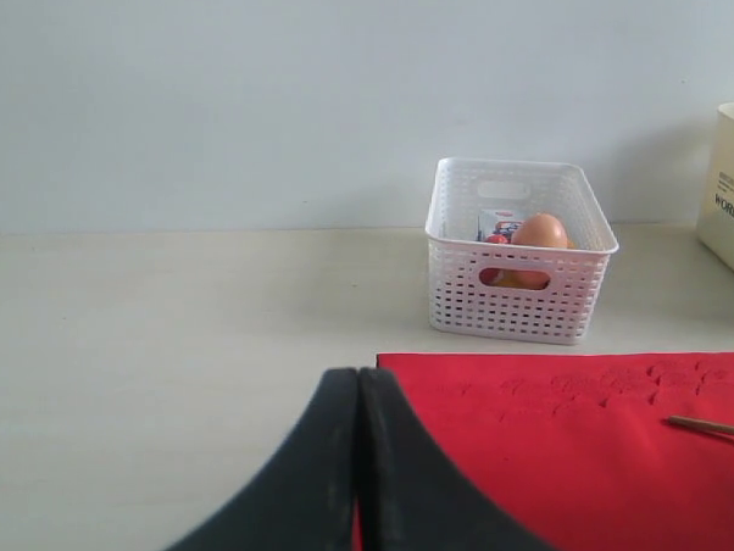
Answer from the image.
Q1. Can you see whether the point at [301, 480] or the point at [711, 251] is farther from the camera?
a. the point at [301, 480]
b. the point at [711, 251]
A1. b

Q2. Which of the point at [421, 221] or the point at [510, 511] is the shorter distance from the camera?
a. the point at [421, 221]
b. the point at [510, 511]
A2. b

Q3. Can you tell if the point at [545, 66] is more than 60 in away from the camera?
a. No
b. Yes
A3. a

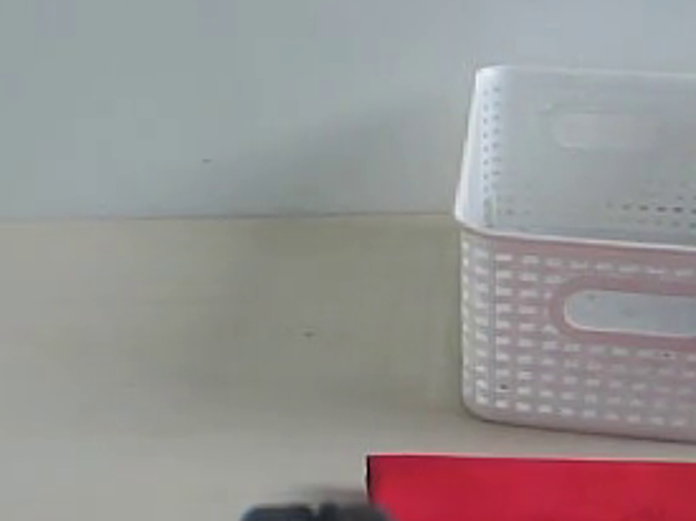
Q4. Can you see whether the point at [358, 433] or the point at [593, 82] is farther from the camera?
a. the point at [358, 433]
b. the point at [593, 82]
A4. b

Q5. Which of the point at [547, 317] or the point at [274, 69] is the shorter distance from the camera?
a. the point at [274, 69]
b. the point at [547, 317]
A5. b

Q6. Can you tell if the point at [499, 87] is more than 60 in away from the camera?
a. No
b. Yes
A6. a

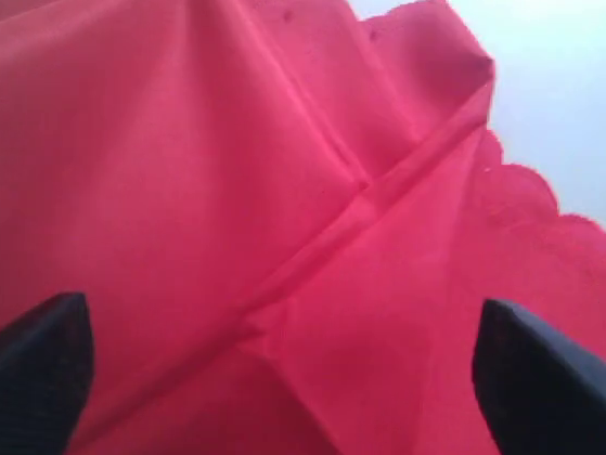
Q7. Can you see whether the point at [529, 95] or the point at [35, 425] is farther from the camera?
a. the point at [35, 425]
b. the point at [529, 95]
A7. b

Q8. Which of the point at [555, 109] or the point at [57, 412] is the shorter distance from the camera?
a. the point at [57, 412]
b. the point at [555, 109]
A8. a

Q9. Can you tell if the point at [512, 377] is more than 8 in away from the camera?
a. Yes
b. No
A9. b

